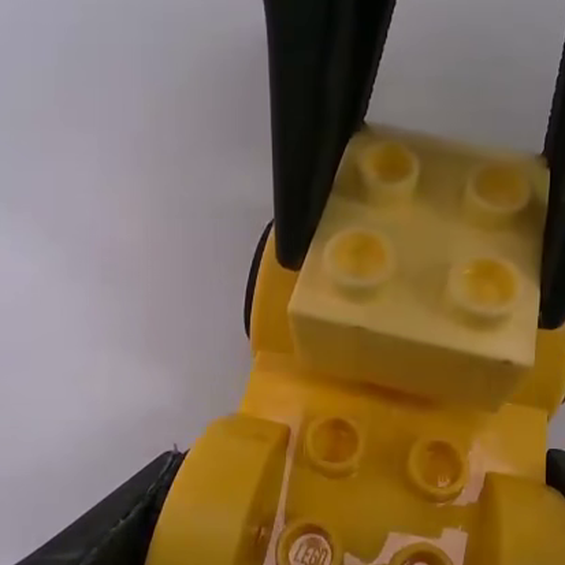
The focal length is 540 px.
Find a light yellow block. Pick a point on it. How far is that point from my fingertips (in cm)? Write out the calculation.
Where the fingertips would meet: at (352, 483), depth ≈ 9.5 cm
Light yellow block: at (415, 298), depth ≈ 7.2 cm
Ahead = object depth − fingertip depth = 7.2 − 9.5 = -2.3 cm
Right of the fingertips ≈ 0.8 cm
Down from the fingertips ≈ -3.3 cm
Total distance = √(ahead² + right² + down²) = √((-2.3)² + 0.8² + (-3.3)²) = 4.1 cm
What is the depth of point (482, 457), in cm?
8.2
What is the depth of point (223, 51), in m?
0.167
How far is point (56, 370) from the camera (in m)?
0.111
